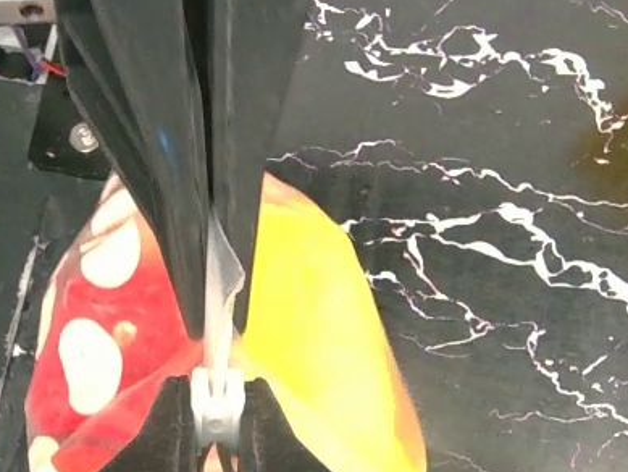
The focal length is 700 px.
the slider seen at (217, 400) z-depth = 0.126 meters
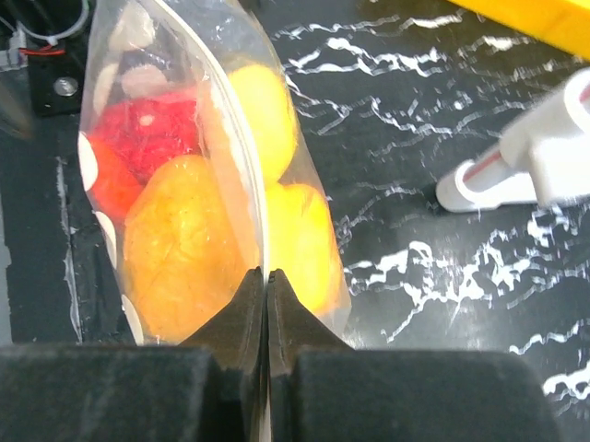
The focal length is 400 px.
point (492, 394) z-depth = 0.033 meters
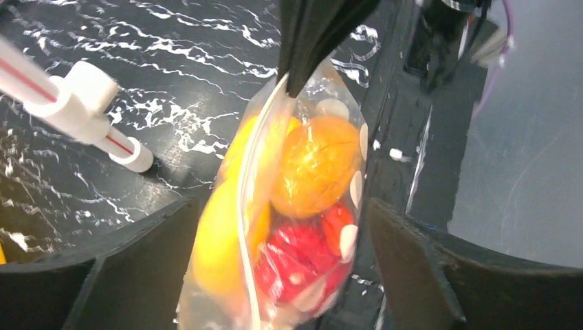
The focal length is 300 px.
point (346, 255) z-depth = 0.209 meters
